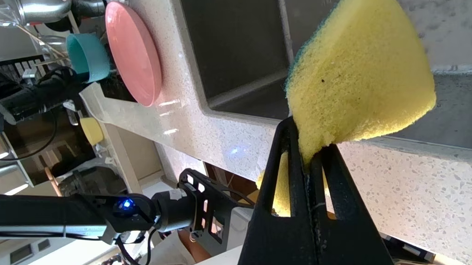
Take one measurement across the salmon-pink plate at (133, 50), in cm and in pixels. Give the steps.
Physical span ≈ 19.3 cm
Edge pixels: (117, 2), (152, 104)
Apparent span = √((152 - 117)² + (104 - 2)²) = 108 px
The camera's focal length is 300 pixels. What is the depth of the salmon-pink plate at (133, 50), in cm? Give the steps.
Depth = focal length · physical span / apparent span = 300 · 19.3 / 108 = 53.6 cm
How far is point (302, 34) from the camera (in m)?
0.577
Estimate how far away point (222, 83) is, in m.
0.528
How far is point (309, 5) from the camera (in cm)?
54.1
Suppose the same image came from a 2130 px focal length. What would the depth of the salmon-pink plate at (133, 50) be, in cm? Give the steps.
Depth = focal length · physical span / apparent span = 2130 · 19.3 / 108 = 380.6 cm
